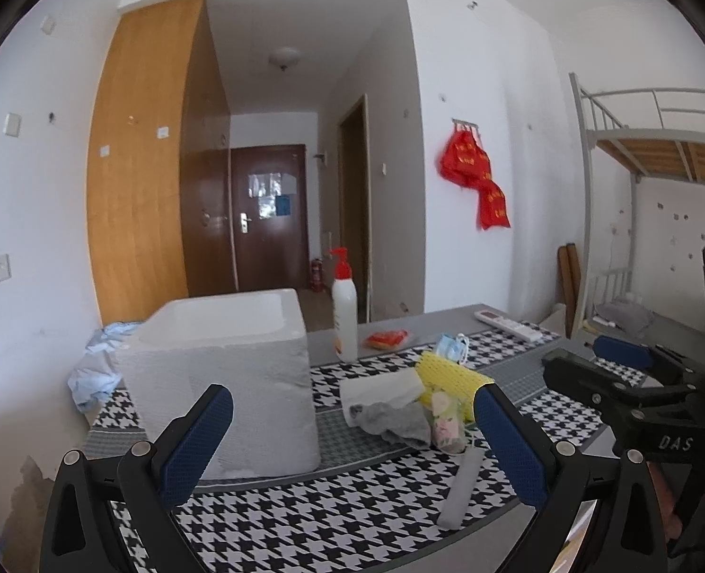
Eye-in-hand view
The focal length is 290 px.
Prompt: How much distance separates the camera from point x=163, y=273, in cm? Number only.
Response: 125.2

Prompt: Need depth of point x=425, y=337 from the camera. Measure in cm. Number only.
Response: 60.4

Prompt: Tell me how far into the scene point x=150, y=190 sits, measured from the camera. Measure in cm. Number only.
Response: 114.1

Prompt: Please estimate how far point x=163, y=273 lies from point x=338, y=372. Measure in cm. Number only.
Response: 123.2

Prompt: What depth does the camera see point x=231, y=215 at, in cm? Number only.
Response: 355.6

